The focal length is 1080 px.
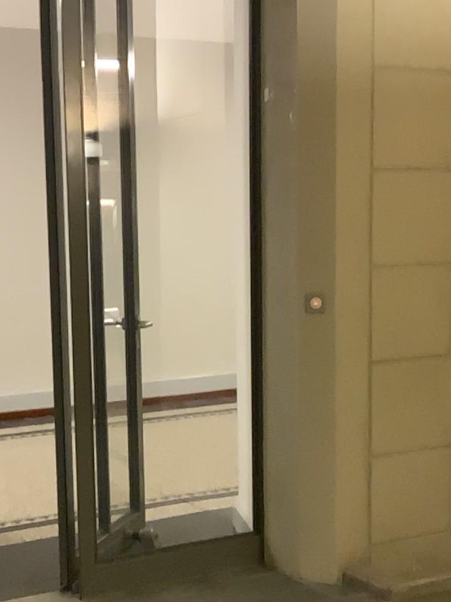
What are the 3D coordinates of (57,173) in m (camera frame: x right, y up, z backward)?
(-0.65, 0.50, -4.22)

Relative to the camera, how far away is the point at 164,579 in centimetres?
450

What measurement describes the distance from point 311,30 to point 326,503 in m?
1.89

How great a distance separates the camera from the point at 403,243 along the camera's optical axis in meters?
4.58

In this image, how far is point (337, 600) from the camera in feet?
14.1

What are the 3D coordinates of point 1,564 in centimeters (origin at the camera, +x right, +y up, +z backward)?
(-97, -115, -463)

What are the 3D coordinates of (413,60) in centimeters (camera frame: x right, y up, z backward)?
(77, 98, -454)

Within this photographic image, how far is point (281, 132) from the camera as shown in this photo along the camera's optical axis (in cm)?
447

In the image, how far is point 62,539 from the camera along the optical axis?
4333 mm

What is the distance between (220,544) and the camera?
4.93 metres

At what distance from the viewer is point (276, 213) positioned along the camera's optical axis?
453cm

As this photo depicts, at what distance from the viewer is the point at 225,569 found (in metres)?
4.63

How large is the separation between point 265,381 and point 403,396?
584mm

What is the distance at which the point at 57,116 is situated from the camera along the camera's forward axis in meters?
4.25
